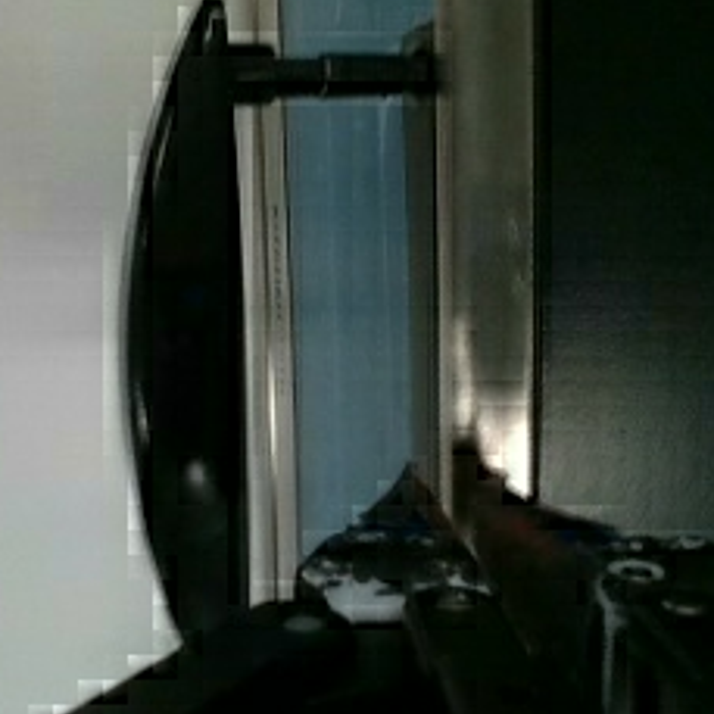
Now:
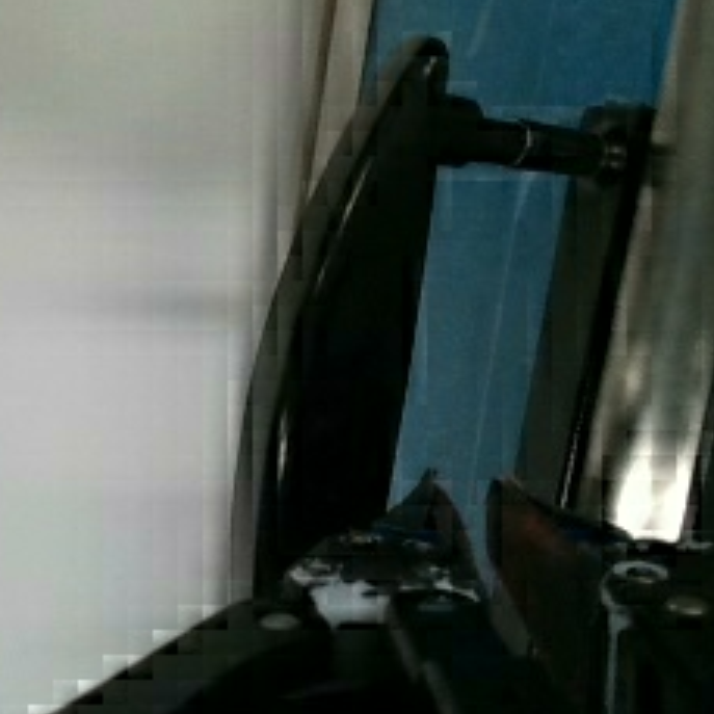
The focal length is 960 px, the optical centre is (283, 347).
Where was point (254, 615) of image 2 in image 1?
on the gripper
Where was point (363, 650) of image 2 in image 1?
on the gripper
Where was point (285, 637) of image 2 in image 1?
on the gripper
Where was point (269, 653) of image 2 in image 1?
on the gripper
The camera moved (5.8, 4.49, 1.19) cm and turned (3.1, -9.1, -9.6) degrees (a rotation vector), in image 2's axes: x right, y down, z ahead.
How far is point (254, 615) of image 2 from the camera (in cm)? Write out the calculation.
Match in image 1: it moves with the camera, so can't triangulate
Depth by eye ≈ 10.6 cm
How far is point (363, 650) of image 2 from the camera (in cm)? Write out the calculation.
Match in image 1: it moves with the camera, so can't triangulate
Depth by eye ≈ 10.8 cm
